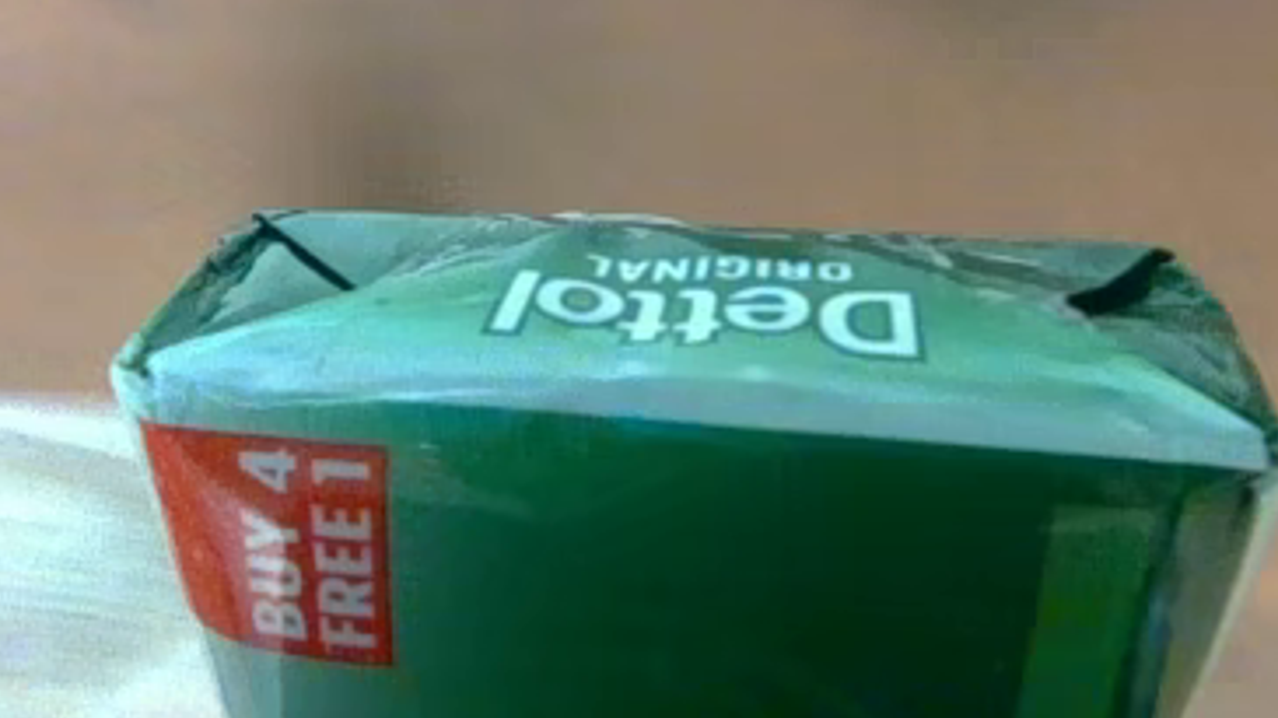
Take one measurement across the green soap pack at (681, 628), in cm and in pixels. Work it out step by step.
Real size ≈ 4.8 cm
Edge pixels: (204, 628), (1220, 628)
Size in the image = 1220 - 204 = 1016 px
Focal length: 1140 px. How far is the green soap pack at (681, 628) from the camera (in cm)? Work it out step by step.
Depth = focal length * real size / size in the image = 1140 * 4.8 / 1016 = 5.4 cm
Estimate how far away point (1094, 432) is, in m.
0.049
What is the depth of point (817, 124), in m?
0.330
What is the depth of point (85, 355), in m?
0.339
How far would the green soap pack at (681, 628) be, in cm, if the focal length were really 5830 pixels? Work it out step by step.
Depth = focal length * real size / size in the image = 5830 * 4.8 / 1016 = 27.5 cm
